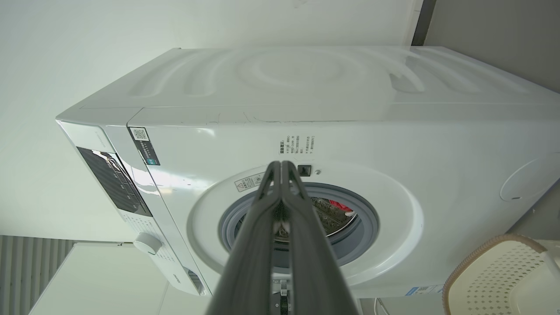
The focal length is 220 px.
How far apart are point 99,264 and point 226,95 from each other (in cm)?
172.0

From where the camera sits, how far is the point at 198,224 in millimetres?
439

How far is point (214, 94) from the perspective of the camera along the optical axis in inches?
14.16

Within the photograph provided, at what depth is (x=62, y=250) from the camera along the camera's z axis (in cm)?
149.9

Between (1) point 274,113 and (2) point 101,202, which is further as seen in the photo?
(2) point 101,202

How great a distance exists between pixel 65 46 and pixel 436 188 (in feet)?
4.20

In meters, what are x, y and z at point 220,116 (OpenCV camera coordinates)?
(-0.081, -0.055, 0.298)

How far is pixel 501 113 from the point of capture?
11.75 inches

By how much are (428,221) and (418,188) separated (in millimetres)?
109

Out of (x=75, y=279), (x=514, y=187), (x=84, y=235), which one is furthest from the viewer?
(x=84, y=235)

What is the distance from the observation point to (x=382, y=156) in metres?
0.31

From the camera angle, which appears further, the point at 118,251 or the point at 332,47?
the point at 118,251

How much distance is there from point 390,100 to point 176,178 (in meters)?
0.36

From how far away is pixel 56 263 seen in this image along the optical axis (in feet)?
4.68

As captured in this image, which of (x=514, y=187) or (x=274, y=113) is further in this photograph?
(x=514, y=187)

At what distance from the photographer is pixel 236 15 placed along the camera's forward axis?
747 millimetres

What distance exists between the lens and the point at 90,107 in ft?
1.07

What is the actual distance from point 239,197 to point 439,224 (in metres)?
0.40

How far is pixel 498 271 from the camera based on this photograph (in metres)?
0.42

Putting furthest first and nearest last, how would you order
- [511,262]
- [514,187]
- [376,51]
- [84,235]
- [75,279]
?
1. [84,235]
2. [75,279]
3. [376,51]
4. [511,262]
5. [514,187]

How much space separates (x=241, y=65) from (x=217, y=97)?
0.20 metres

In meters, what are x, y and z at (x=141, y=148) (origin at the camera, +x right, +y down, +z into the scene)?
(-0.198, -0.011, 0.308)

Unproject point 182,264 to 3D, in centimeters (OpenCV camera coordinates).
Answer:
(-24.1, 27.2, 53.0)
